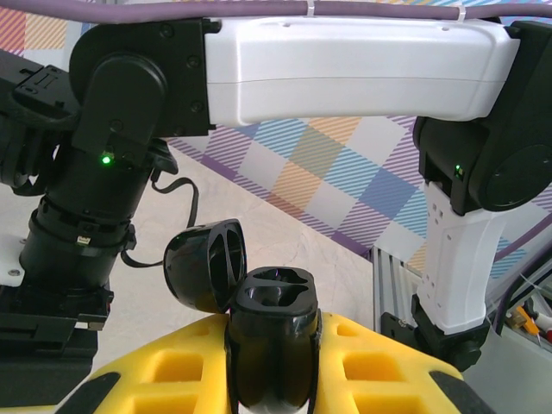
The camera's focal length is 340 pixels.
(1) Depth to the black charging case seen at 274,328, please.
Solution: 68 millimetres.
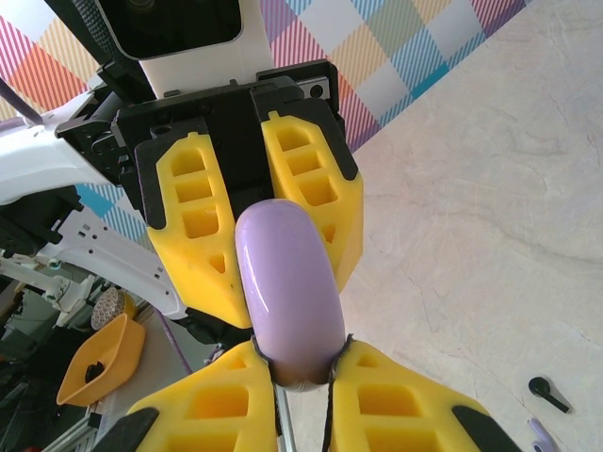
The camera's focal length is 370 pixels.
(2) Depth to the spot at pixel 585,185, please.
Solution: 399 millimetres.
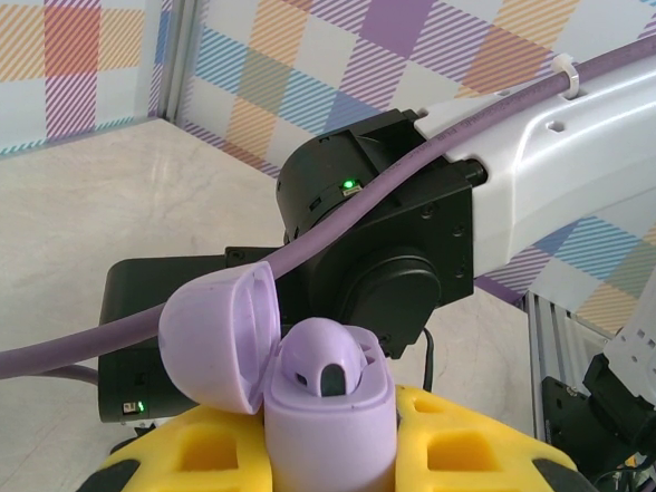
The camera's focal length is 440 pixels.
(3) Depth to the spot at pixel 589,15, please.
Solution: 570 millimetres.
